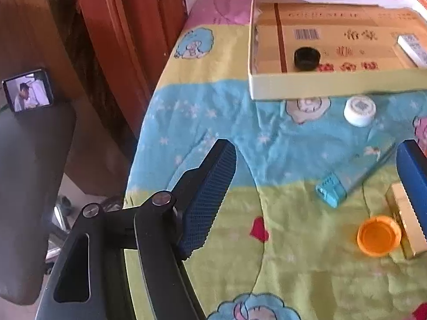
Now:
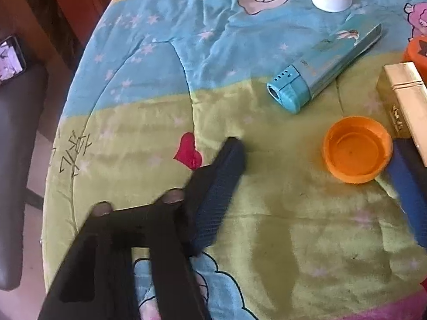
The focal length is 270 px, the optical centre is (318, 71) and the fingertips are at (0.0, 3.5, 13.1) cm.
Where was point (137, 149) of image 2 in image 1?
[218, 226]
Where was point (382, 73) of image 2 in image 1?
[391, 186]
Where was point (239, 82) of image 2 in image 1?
[294, 182]
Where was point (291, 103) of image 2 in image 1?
[334, 201]
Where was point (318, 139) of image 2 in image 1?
[352, 226]
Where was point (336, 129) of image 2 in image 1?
[367, 223]
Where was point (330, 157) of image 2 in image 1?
[360, 239]
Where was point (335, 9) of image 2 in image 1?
[361, 124]
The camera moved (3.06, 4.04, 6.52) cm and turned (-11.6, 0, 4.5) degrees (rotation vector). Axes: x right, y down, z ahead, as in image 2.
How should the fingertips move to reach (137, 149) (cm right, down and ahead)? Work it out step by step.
In image 1: (218, 226)
Lens distortion: too large to triangulate
Depth ≈ 11.4 cm
Right of the camera ≈ -9.4 cm
Down from the camera ≈ 4.1 cm
Offset = (right, down, depth) - fingertips = (-9.4, 4.1, 11.4) - (0.0, 3.5, 13.1) = (-9.4, 0.6, -1.7) cm
If I closed now, would that point be between the fingertips? no
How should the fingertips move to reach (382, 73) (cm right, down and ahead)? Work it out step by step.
In image 1: (391, 186)
Lens distortion: too large to triangulate
Depth ≈ 14.1 cm
Right of the camera = (x - centre x) · depth / focal length = (382 - 318) · 14.1 / 270 = 3.3 cm
Down from the camera = (y - centre y) · depth / focal length = (73 - 71) · 14.1 / 270 = 0.1 cm
Offset = (right, down, depth) - fingertips = (3.3, 0.1, 14.1) - (0.0, 3.5, 13.1) = (3.3, -3.4, 1.0) cm
If I closed now, would that point be between the fingertips? no
